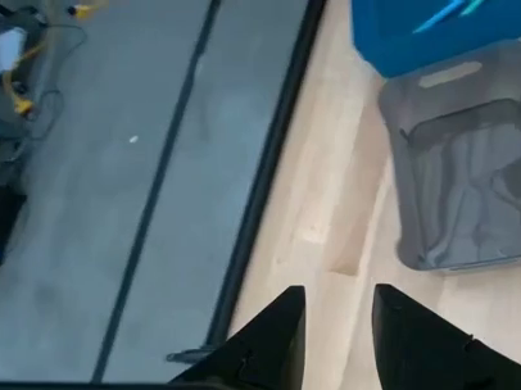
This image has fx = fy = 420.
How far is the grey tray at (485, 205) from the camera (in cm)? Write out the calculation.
Physical size ≈ 20.5 cm
Opposite edges: (441, 63), (494, 264)
Size in pixels = √((494 - 441)² + (264 - 63)²) = 208 px
Distance from the camera = focal length · physical size / size in pixels = 420 · 20.5 / 208 = 41.4 cm
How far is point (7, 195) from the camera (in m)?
2.529
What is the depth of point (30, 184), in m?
2.610
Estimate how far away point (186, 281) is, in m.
1.780
